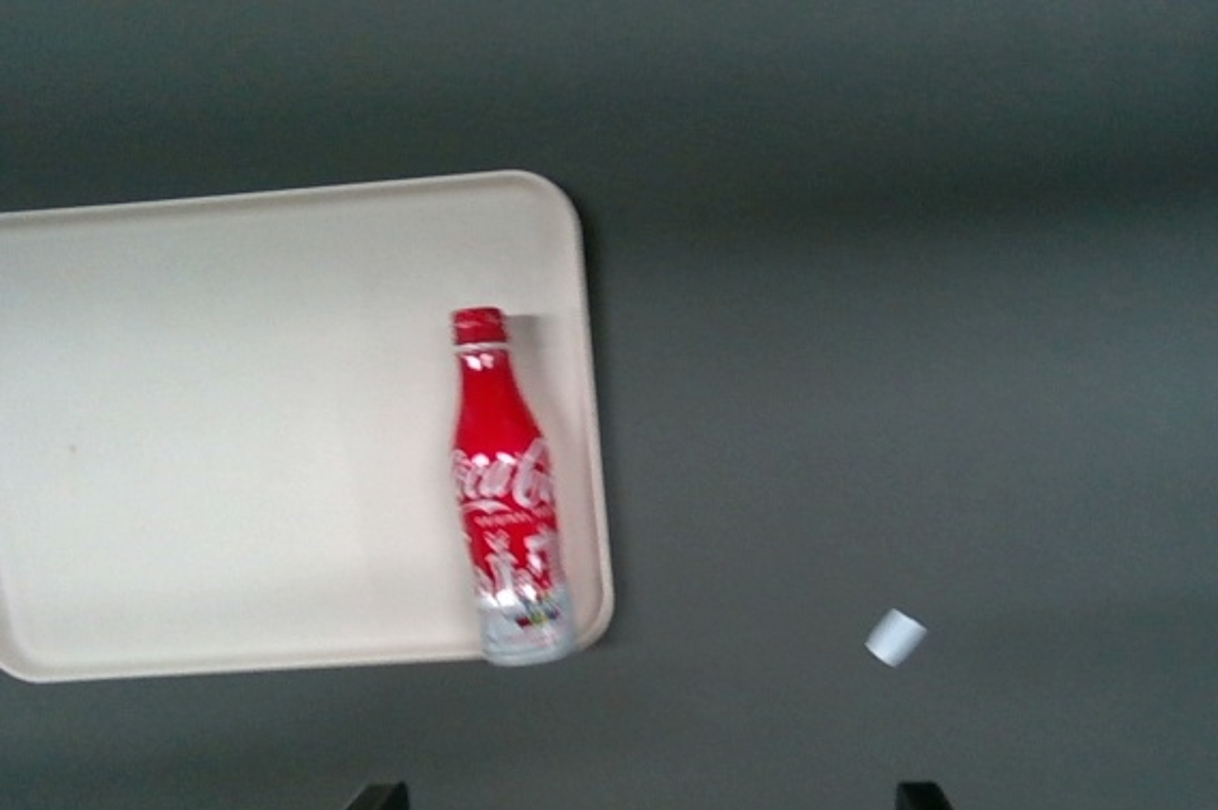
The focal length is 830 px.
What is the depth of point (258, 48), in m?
0.440
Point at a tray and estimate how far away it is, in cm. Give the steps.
Pixel: (217, 429)
Edge pixels: (291, 190), (309, 668)
Apparent size = sqrt((309 - 291)**2 + (668 - 190)**2) = 478 px
Actual size ~ 27.2 cm
Depth = focal length * actual size / apparent size = 830 * 27.2 / 478 = 47.2 cm
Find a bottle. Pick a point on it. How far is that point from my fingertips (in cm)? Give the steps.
Where the fingertips would meet: pixel (644, 799), depth ~ 15.5 cm
Bottle: pixel (509, 493), depth ~ 43.1 cm
Ahead = object depth - fingertip depth = 43.1 - 15.5 = 27.6 cm
Right of the fingertips ~ -8.8 cm
Down from the fingertips ~ -6.5 cm
Distance = sqrt(ahead**2 + right**2 + down**2) = sqrt(27.6**2 + (-8.8)**2 + (-6.5)**2) = 29.7 cm
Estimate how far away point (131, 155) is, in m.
0.449
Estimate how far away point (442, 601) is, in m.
0.482
